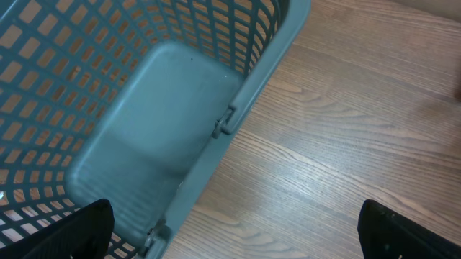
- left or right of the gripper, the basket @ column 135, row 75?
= left
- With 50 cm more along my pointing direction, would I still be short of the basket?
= No
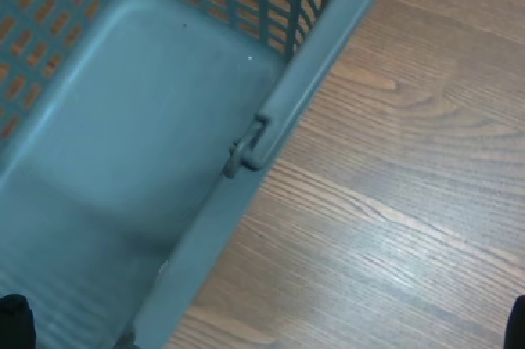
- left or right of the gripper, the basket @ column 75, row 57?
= left
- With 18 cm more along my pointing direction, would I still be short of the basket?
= Yes
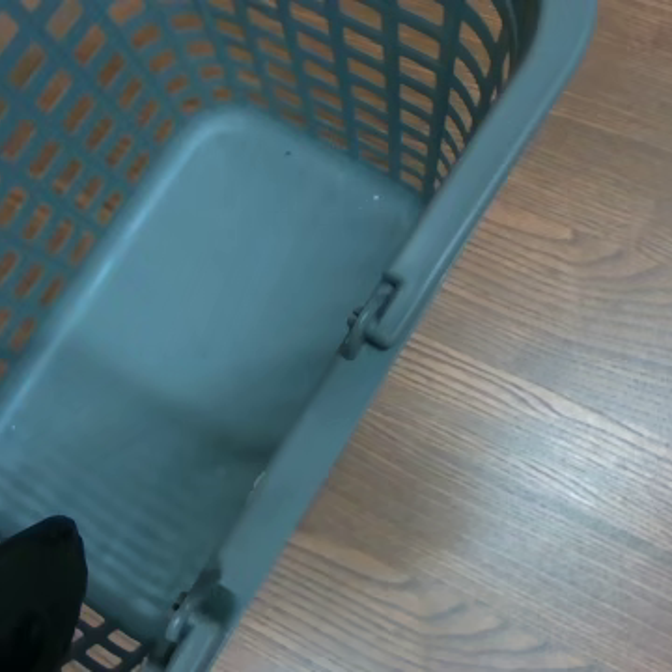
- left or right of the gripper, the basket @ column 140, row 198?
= left
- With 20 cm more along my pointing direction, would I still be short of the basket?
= Yes
